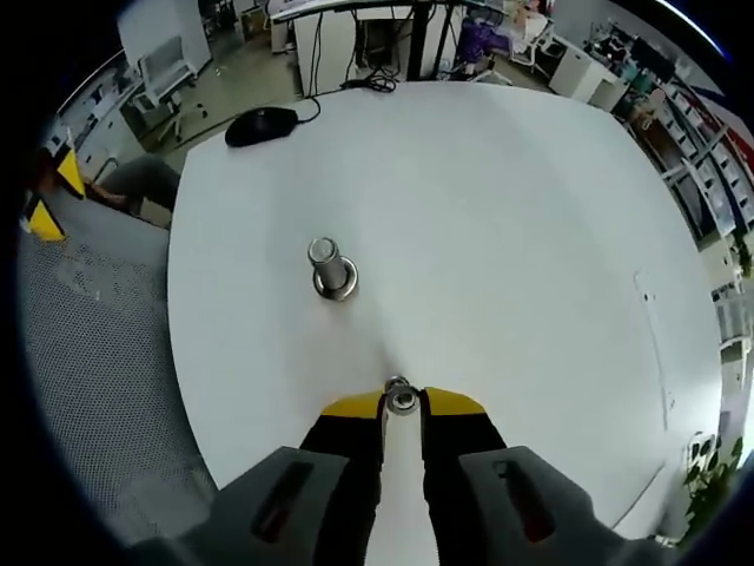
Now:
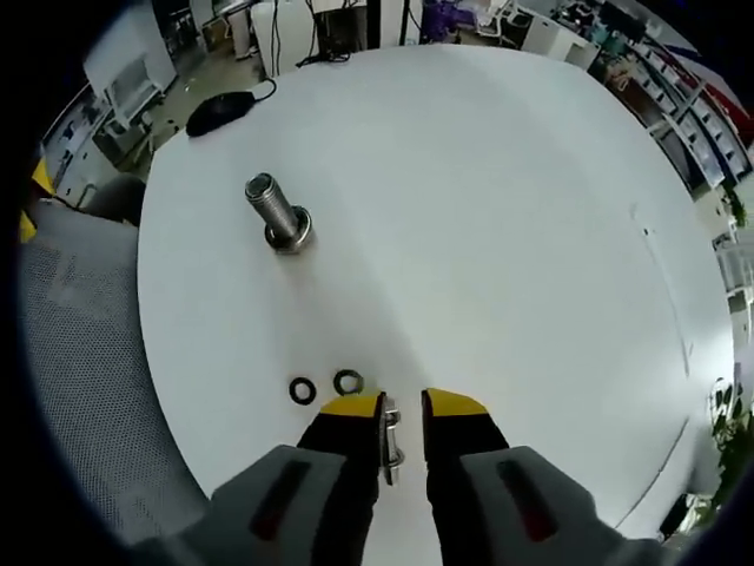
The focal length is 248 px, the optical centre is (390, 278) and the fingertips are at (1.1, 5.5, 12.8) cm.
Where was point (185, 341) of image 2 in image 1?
[216, 354]
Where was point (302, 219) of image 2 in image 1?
[349, 273]
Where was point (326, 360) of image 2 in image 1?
[351, 386]
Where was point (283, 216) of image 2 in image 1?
[336, 273]
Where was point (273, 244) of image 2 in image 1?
[320, 290]
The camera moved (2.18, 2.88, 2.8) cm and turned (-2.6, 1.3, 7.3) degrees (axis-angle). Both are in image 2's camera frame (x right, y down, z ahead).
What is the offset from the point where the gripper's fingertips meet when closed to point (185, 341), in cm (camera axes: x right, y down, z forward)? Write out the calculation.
Match in image 1: (216, 354)
Lens distortion: too large to triangulate
Depth by eye ≈ 15.5 cm
Right of the camera ≈ -17.9 cm
Down from the camera ≈ 5.5 cm
From the fingertips = (right, down, depth) - fingertips = (-17.9, 5.5, 15.5) - (1.1, 5.5, 12.8) = (-19.0, 0.0, 2.7) cm
Between the fingers? no
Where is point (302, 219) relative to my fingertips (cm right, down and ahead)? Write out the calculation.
Match in image 1: (349, 273)
Lens distortion: small
Without the rotation = (349, 273) rotated by (2.6, -1.3, -7.3) degrees = (342, 267)
Disparity in y = 267 - 219 = 48 px
Pixels from centre = 267 - 278 = -11 px
Depth = (focal length × move down - pixels from centre × move ahead) / disparity = (248 × 2.88 - (-11) × 2.8) / 48 = (714.24 - (-30.8)) / 48 = 745.04 / 48 = 15.5 cm
Right of the camera ≈ -5.9 cm
Down from the camera ≈ -3.9 cm
From the fingertips = (right, down, depth) - fingertips = (-5.9, -3.9, 15.5) - (1.1, 5.5, 12.8) = (-7.0, -9.4, 2.7) cm
Between the fingers? no
